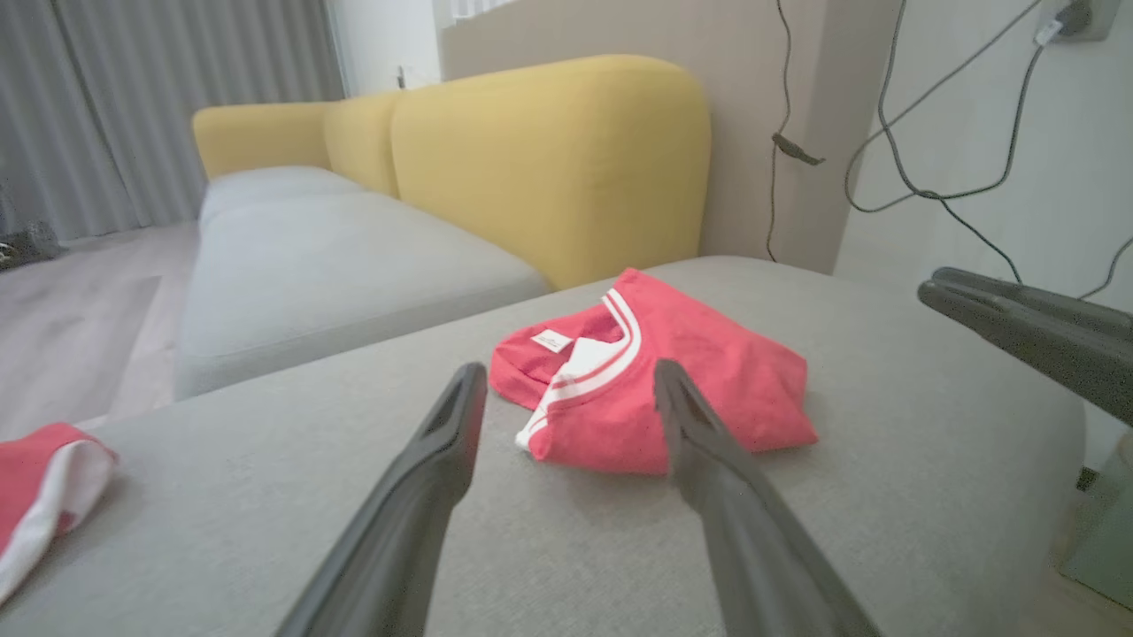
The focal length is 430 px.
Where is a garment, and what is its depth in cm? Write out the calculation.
Position in the image: (643, 334)
Edge pixels: (507, 398), (780, 344)
Apparent span = √((780 - 507)² + (398 - 344)²) = 278 px
Physical span ≈ 21.7 cm
Depth = focal length × physical span / apparent span = 430 × 21.7 / 278 = 33.6 cm
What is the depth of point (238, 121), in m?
2.22
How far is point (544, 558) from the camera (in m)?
0.23
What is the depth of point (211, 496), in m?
0.27
